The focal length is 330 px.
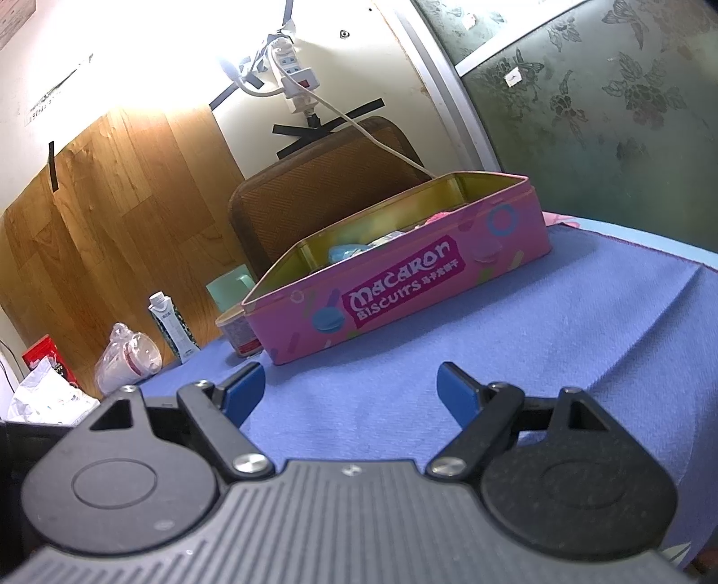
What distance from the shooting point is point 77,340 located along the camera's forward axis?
23.48 inches

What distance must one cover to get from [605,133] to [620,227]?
15.0 centimetres

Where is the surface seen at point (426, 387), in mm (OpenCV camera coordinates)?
(49, 64, 194)

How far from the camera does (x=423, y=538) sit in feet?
0.113

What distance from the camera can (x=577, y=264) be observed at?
22.5 centimetres

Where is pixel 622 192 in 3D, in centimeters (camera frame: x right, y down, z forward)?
(35.0, -11.7, 30.1)

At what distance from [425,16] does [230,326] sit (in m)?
0.623

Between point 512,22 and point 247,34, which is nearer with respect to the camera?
point 512,22

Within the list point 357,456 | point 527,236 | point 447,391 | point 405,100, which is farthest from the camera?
point 405,100

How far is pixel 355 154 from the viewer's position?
583mm

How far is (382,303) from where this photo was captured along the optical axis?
288mm

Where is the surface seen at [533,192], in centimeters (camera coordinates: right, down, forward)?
(16.4, -8.0, 25.2)

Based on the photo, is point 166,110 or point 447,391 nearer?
point 447,391

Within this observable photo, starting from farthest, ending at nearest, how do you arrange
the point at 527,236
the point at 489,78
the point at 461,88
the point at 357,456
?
the point at 461,88, the point at 489,78, the point at 527,236, the point at 357,456

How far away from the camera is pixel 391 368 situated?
0.232 metres

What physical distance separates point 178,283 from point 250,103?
1.270 ft

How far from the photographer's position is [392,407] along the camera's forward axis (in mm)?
193

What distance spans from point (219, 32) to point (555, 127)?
66.2cm

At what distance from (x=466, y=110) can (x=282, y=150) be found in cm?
35.7

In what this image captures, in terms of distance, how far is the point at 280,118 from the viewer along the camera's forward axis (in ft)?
1.893

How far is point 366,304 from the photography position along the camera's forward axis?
0.947ft

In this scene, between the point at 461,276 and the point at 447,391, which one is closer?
the point at 447,391

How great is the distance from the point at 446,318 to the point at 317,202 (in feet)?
1.315
